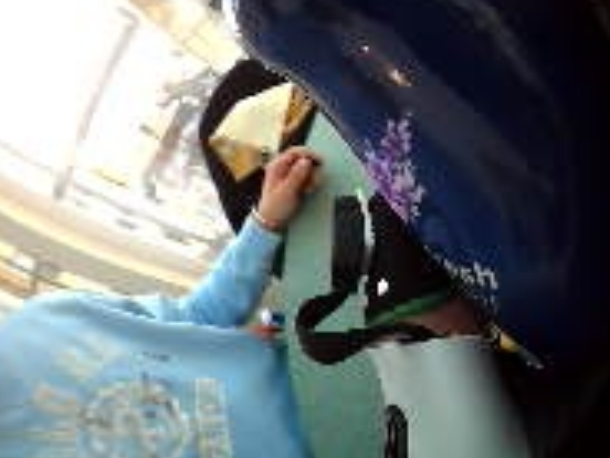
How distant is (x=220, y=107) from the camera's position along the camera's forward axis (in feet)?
2.10

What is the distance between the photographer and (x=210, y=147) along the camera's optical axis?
662 mm

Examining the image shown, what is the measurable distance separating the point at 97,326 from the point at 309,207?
348mm

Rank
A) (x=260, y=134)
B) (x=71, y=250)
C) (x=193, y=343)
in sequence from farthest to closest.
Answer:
(x=71, y=250), (x=260, y=134), (x=193, y=343)

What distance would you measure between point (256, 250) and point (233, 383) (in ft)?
0.65

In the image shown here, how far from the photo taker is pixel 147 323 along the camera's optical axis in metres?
0.32

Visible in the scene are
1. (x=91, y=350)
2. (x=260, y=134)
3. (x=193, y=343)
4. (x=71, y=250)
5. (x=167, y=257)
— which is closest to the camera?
(x=91, y=350)

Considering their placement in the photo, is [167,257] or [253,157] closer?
[253,157]

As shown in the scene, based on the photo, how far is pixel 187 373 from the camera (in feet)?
1.00

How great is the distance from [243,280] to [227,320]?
0.09m

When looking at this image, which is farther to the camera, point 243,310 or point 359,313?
point 243,310

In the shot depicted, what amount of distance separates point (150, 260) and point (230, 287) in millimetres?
1402

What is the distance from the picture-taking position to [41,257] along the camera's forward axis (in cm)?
97.0

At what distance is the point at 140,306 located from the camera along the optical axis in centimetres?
38.1

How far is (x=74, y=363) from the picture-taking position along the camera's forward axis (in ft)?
0.71

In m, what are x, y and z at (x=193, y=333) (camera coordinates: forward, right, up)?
(0.355, -0.150, -0.162)

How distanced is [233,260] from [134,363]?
0.21 metres

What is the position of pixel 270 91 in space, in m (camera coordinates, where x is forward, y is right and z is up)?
(0.591, -0.076, 0.348)

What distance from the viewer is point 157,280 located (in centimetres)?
141.7

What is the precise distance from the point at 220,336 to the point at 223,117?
0.55m

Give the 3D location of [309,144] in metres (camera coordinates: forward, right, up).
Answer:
(0.440, 0.013, 0.146)

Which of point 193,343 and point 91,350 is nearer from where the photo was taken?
point 91,350

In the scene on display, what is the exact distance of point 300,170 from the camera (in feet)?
1.14
